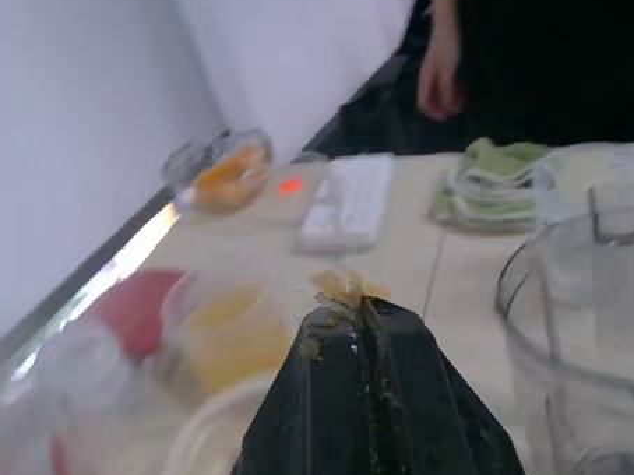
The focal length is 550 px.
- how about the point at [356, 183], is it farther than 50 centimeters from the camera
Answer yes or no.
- Yes
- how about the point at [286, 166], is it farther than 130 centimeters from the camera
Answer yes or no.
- No
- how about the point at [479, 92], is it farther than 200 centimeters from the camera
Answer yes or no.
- No
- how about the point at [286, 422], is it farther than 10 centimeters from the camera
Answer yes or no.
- No
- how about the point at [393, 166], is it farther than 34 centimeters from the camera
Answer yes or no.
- Yes
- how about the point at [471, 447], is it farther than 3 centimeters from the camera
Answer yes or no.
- Yes
